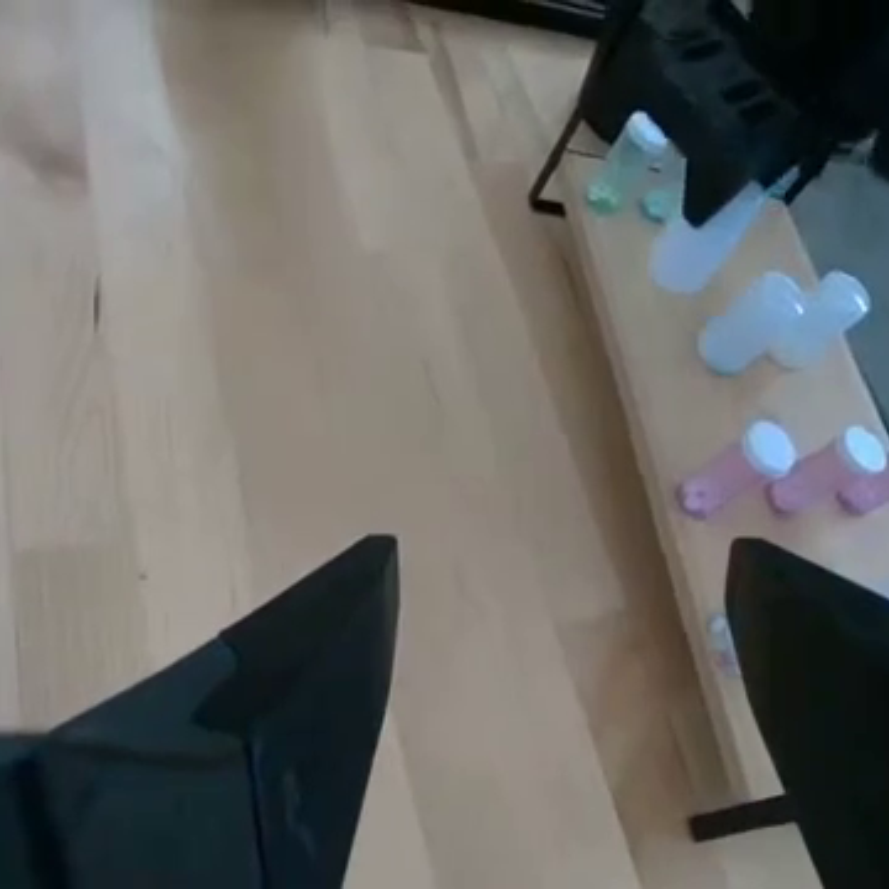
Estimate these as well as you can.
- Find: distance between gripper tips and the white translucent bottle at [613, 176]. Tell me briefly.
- 43.0cm.
